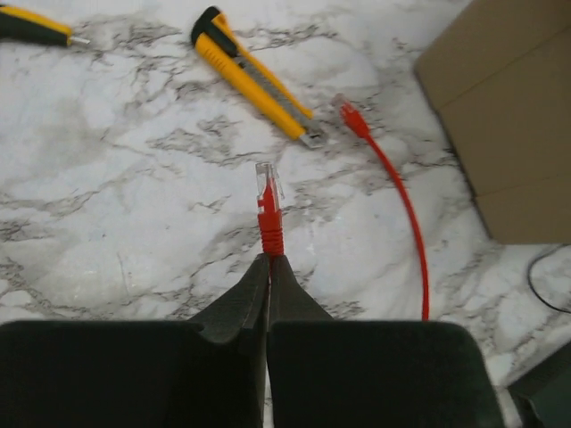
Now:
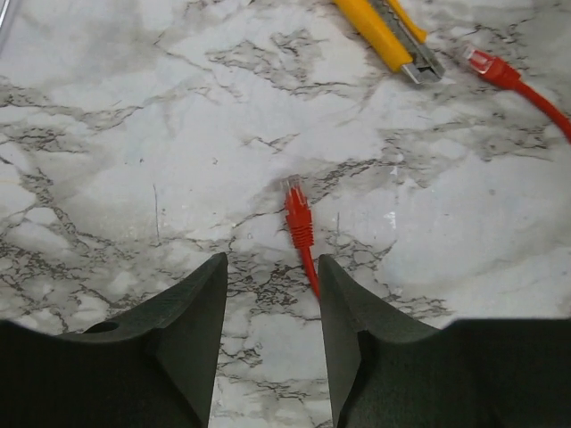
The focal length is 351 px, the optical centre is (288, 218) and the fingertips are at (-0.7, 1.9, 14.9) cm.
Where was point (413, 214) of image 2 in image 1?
[325, 242]
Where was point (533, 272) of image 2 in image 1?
[414, 268]
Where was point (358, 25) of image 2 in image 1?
[261, 108]
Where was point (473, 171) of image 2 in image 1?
[361, 203]
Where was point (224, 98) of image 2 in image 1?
[167, 175]
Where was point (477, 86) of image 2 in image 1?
[353, 142]
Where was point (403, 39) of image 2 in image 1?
[297, 117]
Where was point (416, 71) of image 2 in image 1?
[309, 139]
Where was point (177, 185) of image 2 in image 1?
[139, 251]
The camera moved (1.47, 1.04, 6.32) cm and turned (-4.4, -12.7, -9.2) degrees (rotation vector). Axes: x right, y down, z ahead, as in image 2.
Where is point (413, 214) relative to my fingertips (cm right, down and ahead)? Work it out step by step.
Same point in image 1: (325, 242)
Lens distortion: small
With the camera's turn undone = (325, 242) rotated by (4.4, 12.7, 9.2) degrees = (404, 228)
Disparity in y = 228 - 214 = 14 px
Pixels from centre = 228 - 218 = 10 px
Depth = (focal length * move down - pixels from centre * move ahead) / disparity = (351 * 1.04 - 10 * 6.32) / 14 = (365.04 - 63.2) / 14 = 301.84 / 14 = 21.6 cm
Right of the camera = (x - centre x) * depth / focal length = (413 - 288) * 21.6 / 351 = 7.7 cm
Down from the camera = (y - centre y) * depth / focal length = (214 - 218) * 21.6 / 351 = -0.2 cm
From the fingertips = (right, down, depth) - fingertips = (7.7, -0.2, 21.6) - (-0.7, 1.9, 14.9) = (8.4, -2.1, 6.7) cm
Between the fingers? no
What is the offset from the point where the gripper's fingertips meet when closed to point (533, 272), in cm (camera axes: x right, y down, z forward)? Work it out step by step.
Same point in image 1: (414, 268)
Lens distortion: small, but the shift is too small to rely on once the turn is undone
Depth by eye: about 22.5 cm
Right of the camera: about 16.0 cm
Down from the camera: about 3.5 cm
From the fingertips = (right, down, depth) - fingertips = (16.0, 3.5, 22.5) - (-0.7, 1.9, 14.9) = (16.7, 1.6, 7.6) cm
Between the fingers? no
